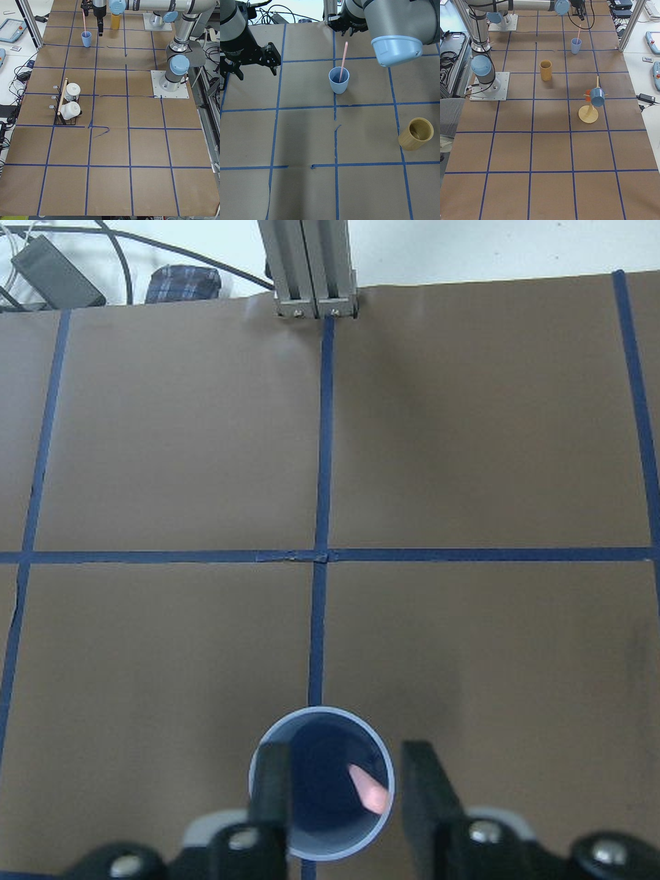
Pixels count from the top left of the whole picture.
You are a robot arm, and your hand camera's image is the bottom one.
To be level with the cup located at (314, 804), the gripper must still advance 25.7 centimeters.
